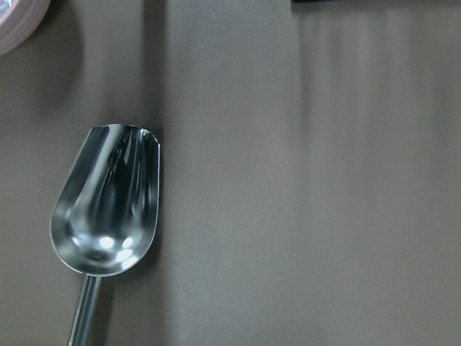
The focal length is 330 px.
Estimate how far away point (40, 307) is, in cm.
35.4
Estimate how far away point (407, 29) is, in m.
0.353
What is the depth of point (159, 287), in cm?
35.9
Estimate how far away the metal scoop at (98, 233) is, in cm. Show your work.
Real size ≈ 9.4 cm
Opposite edges: (52, 214), (145, 253)
Size in pixels = √((145 - 52)² + (253 - 214)²) = 101 px
Depth = focal length · real size / size in pixels = 330 · 9.4 / 101 = 30.7 cm
